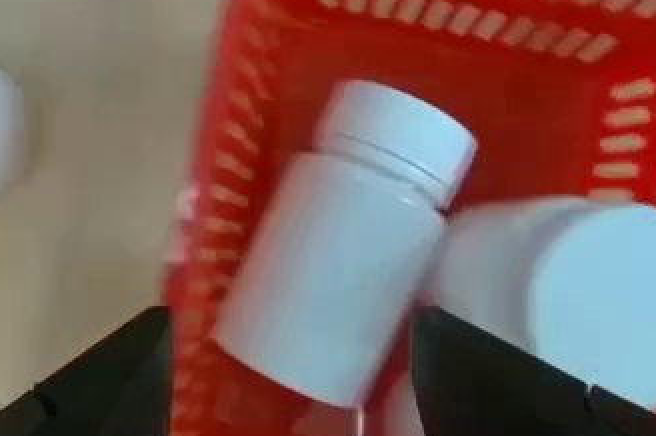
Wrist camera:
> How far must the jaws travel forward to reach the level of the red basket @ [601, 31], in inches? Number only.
2.8
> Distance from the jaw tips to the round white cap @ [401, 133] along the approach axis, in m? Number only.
0.046
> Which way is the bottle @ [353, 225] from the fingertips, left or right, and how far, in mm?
right: 13
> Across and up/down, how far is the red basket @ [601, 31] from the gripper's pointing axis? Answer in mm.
right: 78; up: 45
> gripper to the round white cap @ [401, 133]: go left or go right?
right
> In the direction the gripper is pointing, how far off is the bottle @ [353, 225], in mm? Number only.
40
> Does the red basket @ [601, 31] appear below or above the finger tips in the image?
above
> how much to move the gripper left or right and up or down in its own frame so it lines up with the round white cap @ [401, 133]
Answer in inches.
right: 0.9; up: 1.0
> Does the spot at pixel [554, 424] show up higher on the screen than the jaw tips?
no
